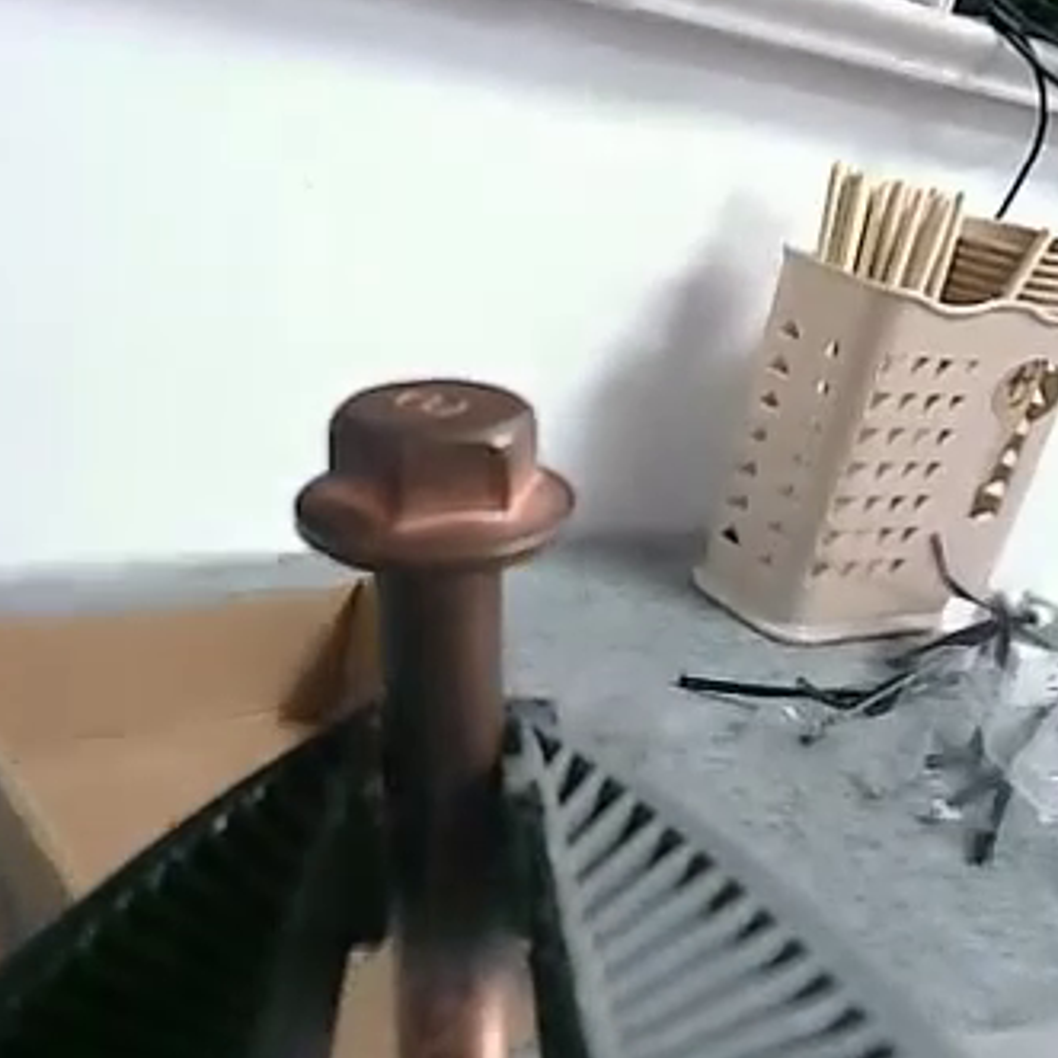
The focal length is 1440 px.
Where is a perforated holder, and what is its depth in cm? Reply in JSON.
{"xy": [899, 407], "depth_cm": 64.3}
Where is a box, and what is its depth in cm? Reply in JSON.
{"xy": [52, 743], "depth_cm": 42.2}
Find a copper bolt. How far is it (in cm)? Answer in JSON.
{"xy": [436, 497], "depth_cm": 11.4}
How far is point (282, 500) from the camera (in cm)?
59.6
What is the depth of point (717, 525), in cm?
69.0
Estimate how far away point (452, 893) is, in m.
0.122
